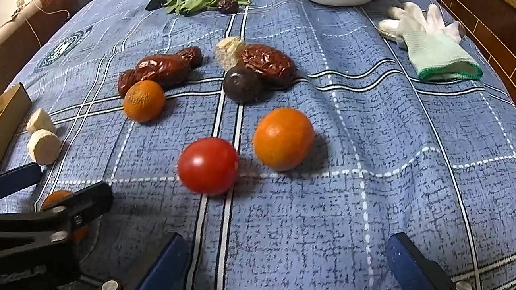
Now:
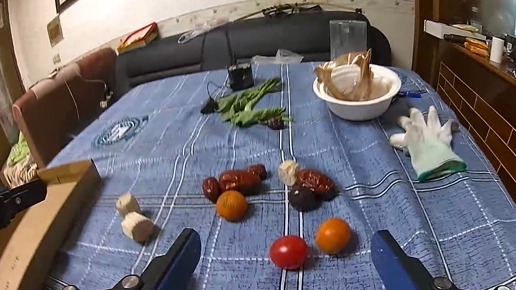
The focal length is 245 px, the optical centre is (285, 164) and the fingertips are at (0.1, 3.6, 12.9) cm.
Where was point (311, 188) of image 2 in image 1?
[257, 70]
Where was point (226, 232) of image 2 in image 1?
[135, 141]
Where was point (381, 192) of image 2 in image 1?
[365, 86]
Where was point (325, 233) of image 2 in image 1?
[267, 133]
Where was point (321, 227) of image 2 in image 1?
[262, 122]
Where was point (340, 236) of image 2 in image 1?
[294, 140]
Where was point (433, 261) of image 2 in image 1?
[451, 200]
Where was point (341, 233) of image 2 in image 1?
[295, 135]
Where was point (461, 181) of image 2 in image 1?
[476, 92]
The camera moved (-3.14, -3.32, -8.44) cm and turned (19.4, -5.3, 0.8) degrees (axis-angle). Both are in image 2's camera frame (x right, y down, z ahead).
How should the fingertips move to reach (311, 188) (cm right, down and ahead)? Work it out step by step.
Match in image 1: (257, 70)
Lens distortion: small
Corrected for the turn = (257, 70) rotated by (-19.4, 5.3, -0.8) degrees = (280, 158)
Disparity in x = 280 - 311 = -31 px
Pixels from centre = 280 - 285 = -5 px
Depth = (focal length * move right - pixels from centre * move ahead) / disparity = (245 * (-3.14) - (-5) * (-8.44)) / (-31) = (-769.3 - 42.2) / (-31) = -811.5 / (-31) = 26.2 cm
Right of the camera = (x - centre x) * depth / focal length = (311 - 285) * 26.2 / 245 = 2.8 cm
Down from the camera = (y - centre y) * depth / focal length = (188 - 164) * 26.2 / 245 = 2.6 cm
From the fingertips = (right, down, depth) - fingertips = (2.8, 2.6, 26.2) - (0.1, 3.6, 12.9) = (2.7, -1.0, 13.3) cm
Is that point where the fingertips would close? no
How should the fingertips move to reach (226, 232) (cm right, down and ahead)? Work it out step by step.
Match in image 1: (135, 141)
Lens distortion: too large to triangulate
Depth ~ 23.8 cm
Right of the camera ~ -6.0 cm
Down from the camera ~ 7.0 cm
From the fingertips = (right, down, depth) - fingertips = (-6.0, 7.0, 23.8) - (0.1, 3.6, 12.9) = (-6.1, 3.4, 10.9) cm
Is that point where the fingertips would close? no
